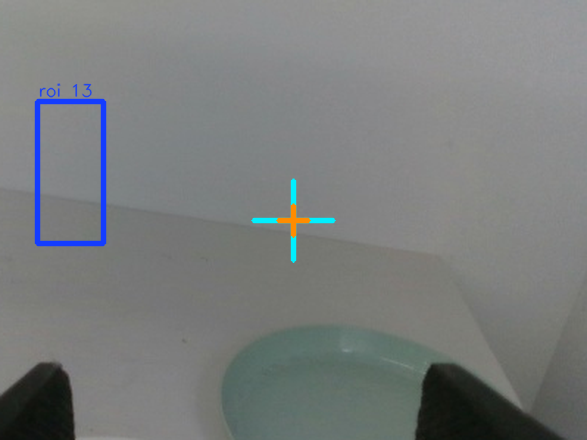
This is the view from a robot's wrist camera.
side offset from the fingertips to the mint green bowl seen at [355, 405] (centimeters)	right: 8.3
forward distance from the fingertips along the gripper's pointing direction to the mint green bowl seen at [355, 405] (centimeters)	25.7
